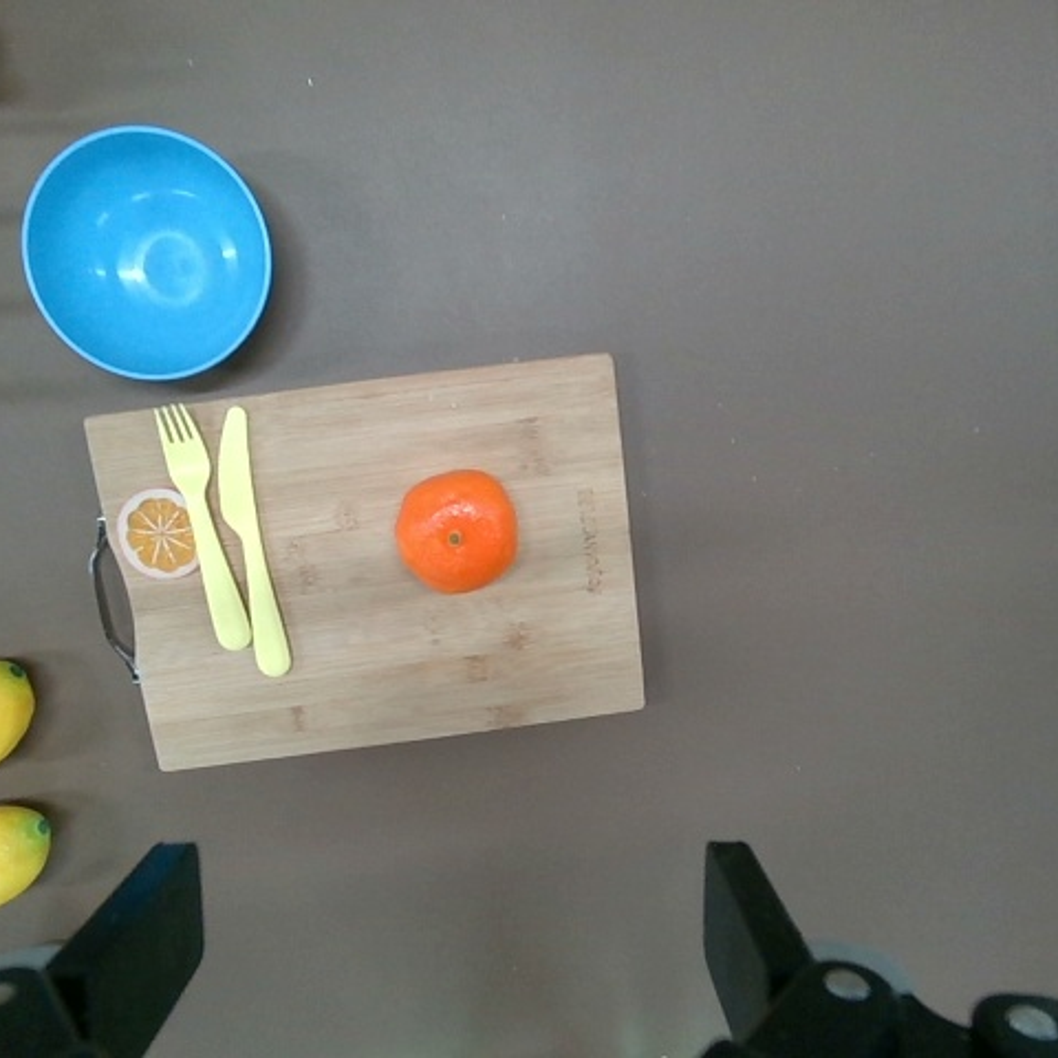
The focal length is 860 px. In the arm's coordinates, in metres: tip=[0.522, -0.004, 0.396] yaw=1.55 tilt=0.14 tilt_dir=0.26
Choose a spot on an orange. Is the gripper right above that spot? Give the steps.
Orange: pixel (455, 527)
Spot straight below the gripper: (467, 517)
Error right in the image: about -0.008 m
Error up in the image: about -0.005 m
Image right, in the arm's axes = (cos(yaw), sin(yaw)) = (cos(1.55), sin(1.55)) = (0.021, 1.000)
Image up, in the arm's axes = (-sin(yaw), cos(yaw)) = (-1.000, 0.021)
Move = error right * image right + error up * image up = -0.008 * (0.021, 1.000) + (-0.005) * (-1.000, 0.021) = (0.005, -0.008) m
Target = tip + move = (0.522, -0.004) + (0.005, -0.008) = (0.527, -0.012) m
Length of the move = sqrt(0.005^2 + (-0.008)^2) = 0.009 m
Lined up (within 0.02 m)? 0.009 < 0.02, so yes
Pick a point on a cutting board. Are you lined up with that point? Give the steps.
Cutting board: pixel (397, 662)
Spot straight below the gripper: (467, 517)
Error right in the image: about -0.050 m
Error up in the image: about -0.105 m
Image right, in the arm's axes = (cos(yaw), sin(yaw)) = (cos(1.55), sin(1.55)) = (0.021, 1.000)
Image up, in the arm's axes = (-sin(yaw), cos(yaw)) = (-1.000, 0.021)
Move = error right * image right + error up * image up = -0.050 * (0.021, 1.000) + (-0.105) * (-1.000, 0.021) = (0.104, -0.052) m
Target = tip + move = (0.522, -0.004) + (0.104, -0.052) = (0.626, -0.056) m
Length of the move = sqrt(0.104^2 + (-0.052)^2) = 0.116 m
Lined up (within 0.02 m)? 0.116 >= 0.02, so no
